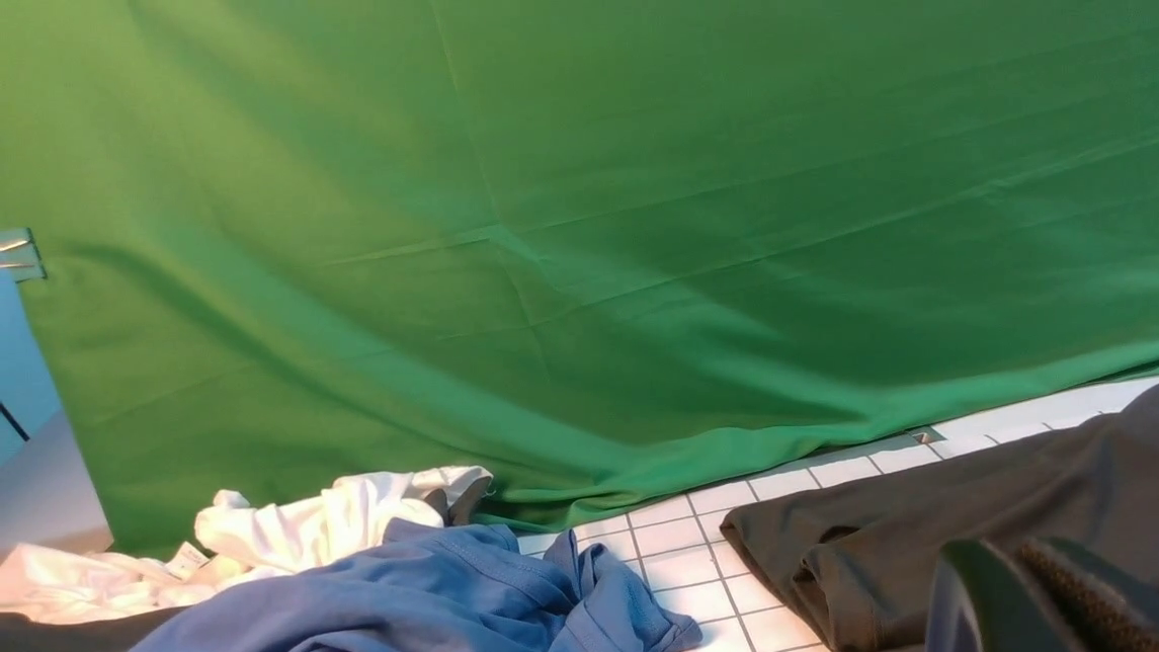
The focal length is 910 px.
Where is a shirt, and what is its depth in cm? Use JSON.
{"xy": [1012, 507], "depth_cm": 52.4}
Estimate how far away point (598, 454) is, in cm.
69.9
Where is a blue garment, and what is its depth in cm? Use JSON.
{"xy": [405, 627], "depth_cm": 44.1}
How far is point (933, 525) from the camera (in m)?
0.55
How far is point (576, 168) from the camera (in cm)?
64.2
